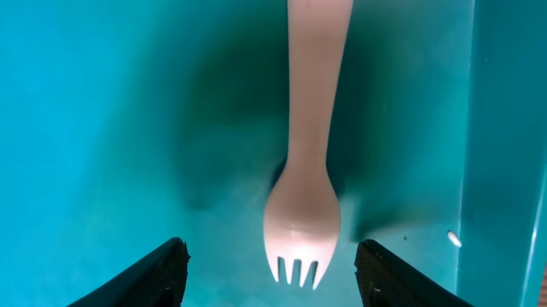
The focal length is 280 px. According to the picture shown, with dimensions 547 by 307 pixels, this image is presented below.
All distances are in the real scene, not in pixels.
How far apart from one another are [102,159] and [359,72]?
102 mm

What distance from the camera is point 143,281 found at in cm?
6.5

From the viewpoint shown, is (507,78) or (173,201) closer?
(507,78)

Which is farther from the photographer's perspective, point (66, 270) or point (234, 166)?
point (66, 270)

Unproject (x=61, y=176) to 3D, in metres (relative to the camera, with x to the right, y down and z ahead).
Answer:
(-0.090, 0.010, 0.118)

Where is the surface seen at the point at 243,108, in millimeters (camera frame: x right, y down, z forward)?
(-9, -15, 94)

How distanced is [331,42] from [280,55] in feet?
0.055

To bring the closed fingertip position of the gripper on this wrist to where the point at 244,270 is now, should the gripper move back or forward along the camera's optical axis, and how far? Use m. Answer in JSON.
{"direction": "forward", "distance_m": 0.025}

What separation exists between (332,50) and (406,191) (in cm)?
5.4

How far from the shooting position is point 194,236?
11.8cm

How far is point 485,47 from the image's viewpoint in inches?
2.90

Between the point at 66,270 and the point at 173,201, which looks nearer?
the point at 173,201

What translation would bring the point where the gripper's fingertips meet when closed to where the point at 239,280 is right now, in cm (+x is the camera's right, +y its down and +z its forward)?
(-1.4, 2.2, 2.8)

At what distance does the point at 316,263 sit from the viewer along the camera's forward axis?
0.330 ft

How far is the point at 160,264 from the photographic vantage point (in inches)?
2.91

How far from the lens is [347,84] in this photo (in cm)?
8.6

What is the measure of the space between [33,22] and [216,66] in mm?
67

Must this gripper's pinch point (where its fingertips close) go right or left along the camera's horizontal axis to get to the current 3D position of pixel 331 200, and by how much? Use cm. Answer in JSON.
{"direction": "right", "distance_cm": 2.0}

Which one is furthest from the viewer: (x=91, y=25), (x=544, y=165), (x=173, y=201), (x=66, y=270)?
(x=66, y=270)

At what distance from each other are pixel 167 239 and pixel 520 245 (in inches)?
4.96

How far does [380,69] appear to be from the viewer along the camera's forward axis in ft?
0.271

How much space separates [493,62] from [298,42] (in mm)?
52

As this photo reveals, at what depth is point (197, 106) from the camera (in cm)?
9.7

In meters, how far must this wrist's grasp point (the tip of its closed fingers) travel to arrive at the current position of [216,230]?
0.030

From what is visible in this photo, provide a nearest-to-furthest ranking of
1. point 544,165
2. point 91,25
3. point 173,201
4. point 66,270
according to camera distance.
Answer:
point 544,165
point 91,25
point 173,201
point 66,270

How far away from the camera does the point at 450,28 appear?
0.248 ft

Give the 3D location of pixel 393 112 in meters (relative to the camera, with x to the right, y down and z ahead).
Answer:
(0.038, -0.012, 0.086)
